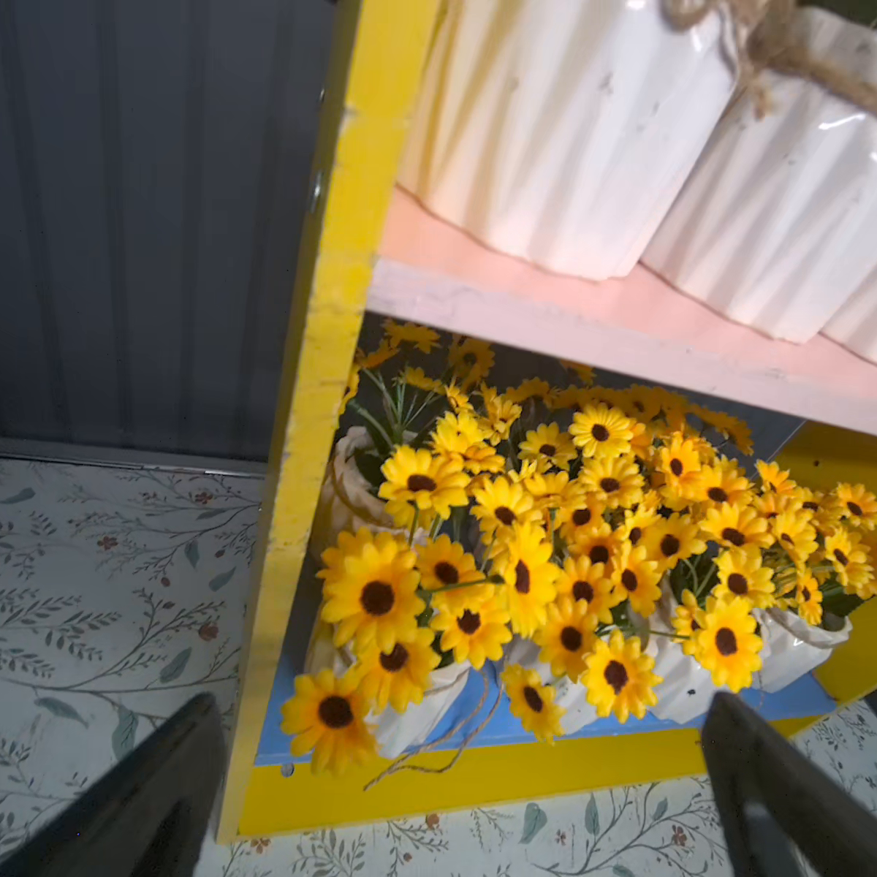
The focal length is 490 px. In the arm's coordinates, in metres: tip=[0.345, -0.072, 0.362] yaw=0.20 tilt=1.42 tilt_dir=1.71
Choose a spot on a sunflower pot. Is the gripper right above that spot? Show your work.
Sunflower pot: at (809, 184)
Where the gripper would land: below the image
Offset right in the image: about 0.080 m
Offset up in the image: about 0.121 m
Image right, in the arm's axes = (cos(yaw), sin(yaw)) = (cos(0.20), sin(0.20)) = (0.980, 0.199)
Image up, in the arm's axes = (-sin(yaw), cos(yaw)) = (-0.199, 0.980)
Move = offset right * image right + offset up * image up = 0.080 * (0.980, 0.199) + 0.121 * (-0.199, 0.980) = (0.054, 0.134) m
Goal = tip + move = (0.345, -0.072) + (0.054, 0.134) = (0.399, 0.062) m
Length of the move = sqrt(0.054^2 + 0.134^2) = 0.144 m
Lined up (within 0.02 m)? 0.144 >= 0.02, so no
